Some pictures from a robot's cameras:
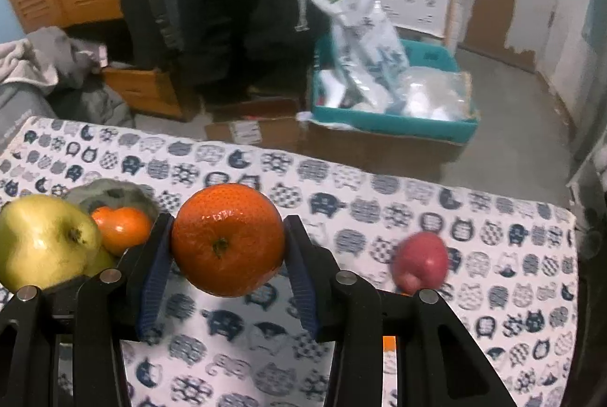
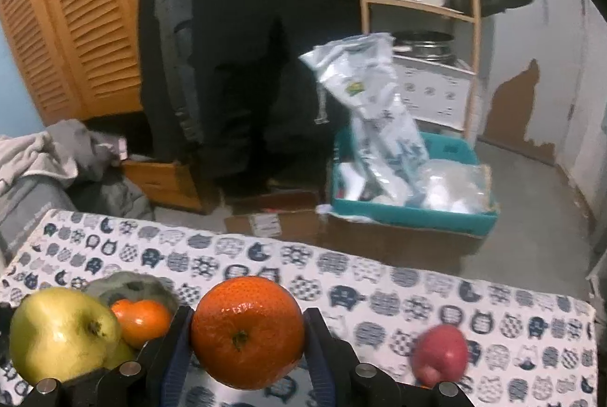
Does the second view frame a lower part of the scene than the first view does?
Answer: no
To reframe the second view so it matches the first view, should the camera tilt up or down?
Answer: down
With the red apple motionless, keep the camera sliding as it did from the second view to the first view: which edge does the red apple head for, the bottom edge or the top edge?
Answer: the top edge
